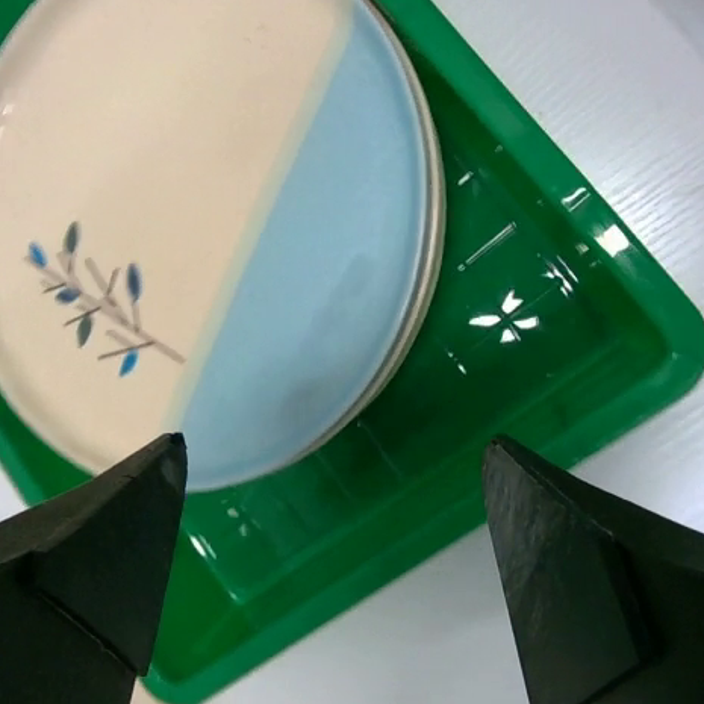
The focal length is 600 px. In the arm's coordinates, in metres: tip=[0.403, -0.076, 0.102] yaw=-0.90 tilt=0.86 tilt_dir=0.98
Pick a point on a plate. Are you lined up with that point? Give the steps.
Plate: pixel (203, 196)
Going straight down, the gripper lands at: (422, 398)
Offset right in the picture ≈ -0.076 m
Offset up in the picture ≈ 0.081 m
Picture right, in the arm's axes = (cos(yaw), sin(yaw)) = (cos(-0.90), sin(-0.90)) = (0.622, -0.783)
Picture up, in the arm's axes = (-sin(yaw), cos(yaw)) = (0.783, 0.622)
Move = offset right × picture right + offset up × picture up = -0.076 × (0.622, -0.783) + 0.081 × (0.783, 0.622) = (0.016, 0.110) m
New position = tip + move = (0.403, -0.076) + (0.016, 0.110) = (0.419, 0.034) m
Length of the move = √(0.016² + 0.110²) = 0.111 m
Lined up (within 0.02 m)? 0.111 ≥ 0.02, so no
